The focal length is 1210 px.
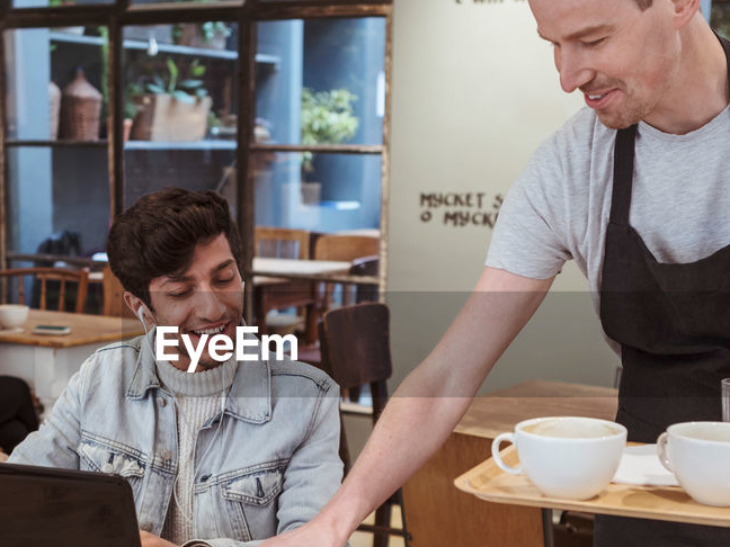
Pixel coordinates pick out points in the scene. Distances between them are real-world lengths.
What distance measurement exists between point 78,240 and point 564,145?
467 cm

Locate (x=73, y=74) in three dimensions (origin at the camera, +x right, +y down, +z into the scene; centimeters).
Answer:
(-139, -95, 581)

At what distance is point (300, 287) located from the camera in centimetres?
536

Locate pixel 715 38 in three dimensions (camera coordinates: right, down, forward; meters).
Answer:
(0.42, -0.28, 1.49)

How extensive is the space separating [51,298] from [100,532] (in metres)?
4.88

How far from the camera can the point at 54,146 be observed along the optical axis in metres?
5.92

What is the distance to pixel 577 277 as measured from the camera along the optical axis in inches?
187

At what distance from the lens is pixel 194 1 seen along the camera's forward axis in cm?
544

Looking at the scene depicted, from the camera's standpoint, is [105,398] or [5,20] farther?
[5,20]

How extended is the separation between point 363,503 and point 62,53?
15.8 ft

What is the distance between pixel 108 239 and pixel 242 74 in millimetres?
3498

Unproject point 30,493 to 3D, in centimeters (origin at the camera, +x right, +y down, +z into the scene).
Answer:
(-34, 22, 122)

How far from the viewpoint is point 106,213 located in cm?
582

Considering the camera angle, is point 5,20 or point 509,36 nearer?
point 509,36

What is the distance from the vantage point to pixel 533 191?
160 centimetres

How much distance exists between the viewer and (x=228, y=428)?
1.81 meters

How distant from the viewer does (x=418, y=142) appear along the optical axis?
4964mm

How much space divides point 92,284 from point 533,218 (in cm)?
460

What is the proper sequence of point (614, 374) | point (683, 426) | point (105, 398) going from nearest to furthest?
point (683, 426)
point (105, 398)
point (614, 374)

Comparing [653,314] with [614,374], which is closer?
[653,314]

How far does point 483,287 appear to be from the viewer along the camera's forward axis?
1.57 metres

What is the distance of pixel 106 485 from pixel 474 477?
1.22 feet

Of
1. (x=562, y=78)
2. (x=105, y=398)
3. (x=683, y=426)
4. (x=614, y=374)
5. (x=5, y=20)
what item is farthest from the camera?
(x=5, y=20)
